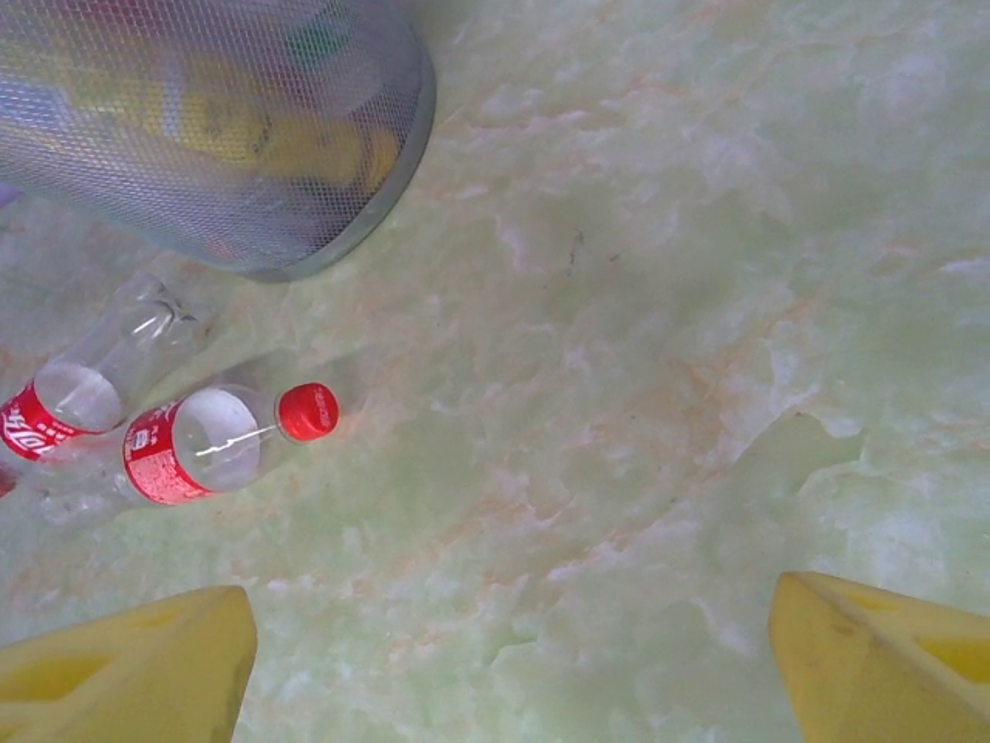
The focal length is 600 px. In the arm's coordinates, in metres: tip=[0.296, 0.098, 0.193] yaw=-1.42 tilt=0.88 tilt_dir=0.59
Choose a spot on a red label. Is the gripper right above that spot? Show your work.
Red label: pixel (157, 472)
Where the gripper would land: (719, 589)
Error right in the picture ≈ -0.284 m
Error up in the picture ≈ 0.067 m
Picture right, in the arm's axes = (cos(yaw), sin(yaw)) = (cos(-1.42), sin(-1.42)) = (0.150, -0.989)
Picture up, in the arm's axes = (-sin(yaw), cos(yaw)) = (0.989, 0.150)
Move = error right * picture right + error up * picture up = -0.284 * (0.150, -0.989) + 0.067 * (0.989, 0.150) = (0.024, 0.291) m
Target = tip + move = (0.296, 0.098) + (0.024, 0.291) = (0.320, 0.389) m
Length of the move = sqrt(0.024^2 + 0.291^2) = 0.292 m
Lined up (within 0.02 m)? 0.292 >= 0.02, so no
